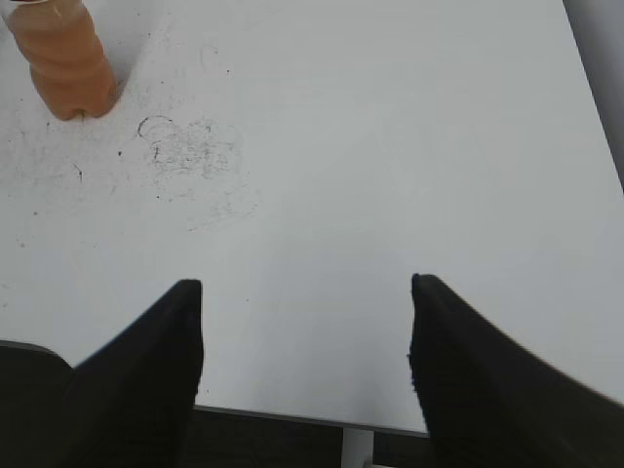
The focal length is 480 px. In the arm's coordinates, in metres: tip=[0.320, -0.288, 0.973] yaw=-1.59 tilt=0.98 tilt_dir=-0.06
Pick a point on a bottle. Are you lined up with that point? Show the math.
Bottle: at (53, 31)
Spot straight below the gripper: (281, 433)
Gap right in the image ≈ -0.166 m
Gap up in the image ≈ 0.247 m
Image right, in the arm's axes = (cos(yaw), sin(yaw)) = (cos(-1.59), sin(-1.59)) = (-0.019, -1.000)
Image up, in the arm's axes = (-sin(yaw), cos(yaw)) = (1.000, -0.019)
Move = gap right · image right + gap up · image up = -0.166 · (-0.019, -1.000) + 0.247 · (1.000, -0.019) = (0.250, 0.161) m
Target = tip + move = (0.320, -0.288) + (0.250, 0.161) = (0.570, -0.127) m
Length of the move = √(0.250² + 0.161²) = 0.297 m
Lined up (within 0.02 m)? 0.297 ≥ 0.02, so no
